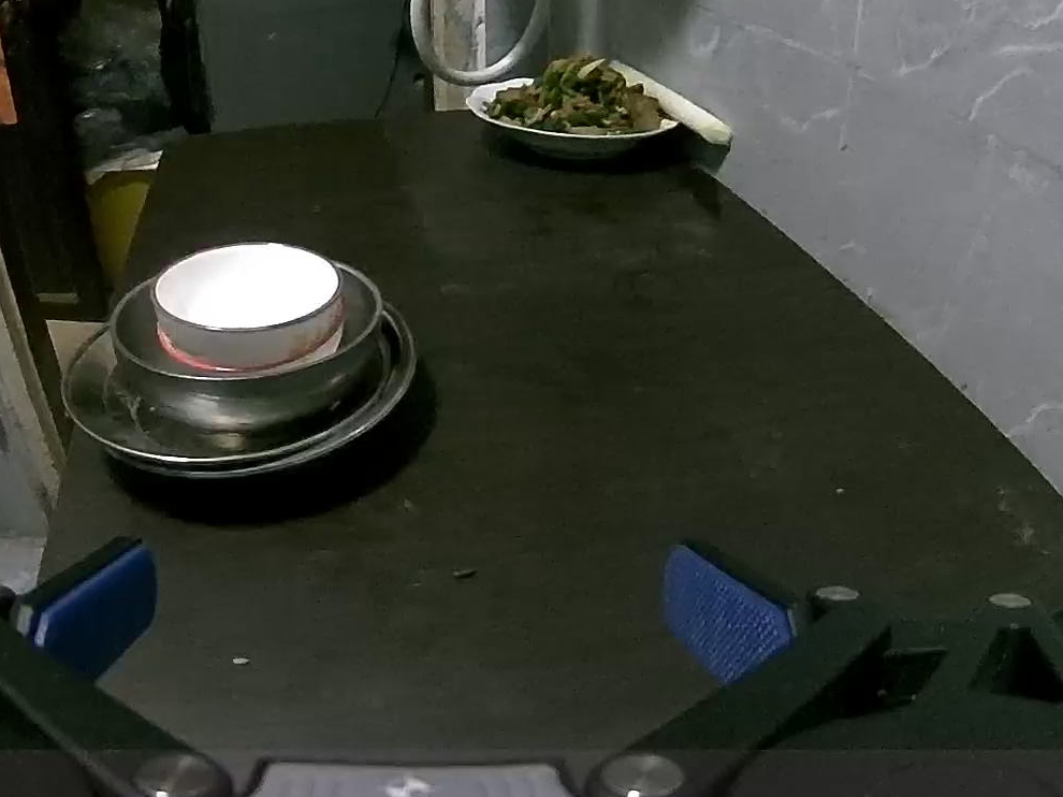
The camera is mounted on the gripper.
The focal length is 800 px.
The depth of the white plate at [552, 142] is 662 mm.
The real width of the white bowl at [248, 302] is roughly 82 mm.
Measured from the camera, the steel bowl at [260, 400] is 335 mm away.
